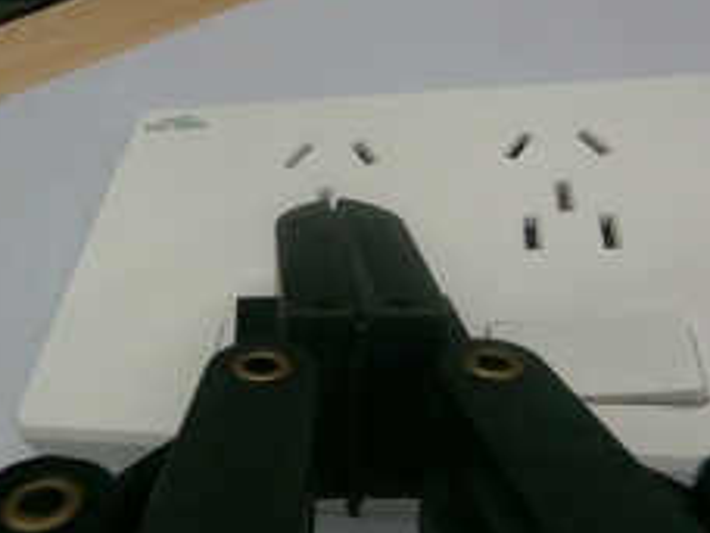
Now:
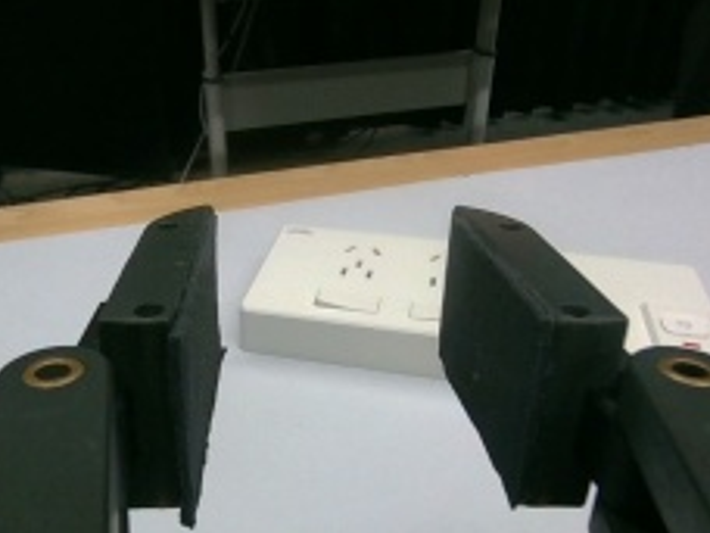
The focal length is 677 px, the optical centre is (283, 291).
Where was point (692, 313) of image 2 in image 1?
out of view
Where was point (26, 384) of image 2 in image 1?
on the gripper
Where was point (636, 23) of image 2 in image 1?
out of view
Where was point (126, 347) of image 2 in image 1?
on the gripper
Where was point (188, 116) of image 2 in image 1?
out of view
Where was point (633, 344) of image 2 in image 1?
out of view
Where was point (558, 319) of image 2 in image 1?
on the gripper
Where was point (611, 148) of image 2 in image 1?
out of view
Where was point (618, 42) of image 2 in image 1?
out of view
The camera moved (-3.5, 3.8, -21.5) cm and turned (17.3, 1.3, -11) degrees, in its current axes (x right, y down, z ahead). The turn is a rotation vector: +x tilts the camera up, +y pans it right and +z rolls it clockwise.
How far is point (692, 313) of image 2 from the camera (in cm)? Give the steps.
In image 1: out of view, so can't triangulate
Depth ~ 30.3 cm
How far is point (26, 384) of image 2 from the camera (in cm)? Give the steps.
In image 1: it moves with the camera, so can't triangulate
Depth ~ 7.2 cm
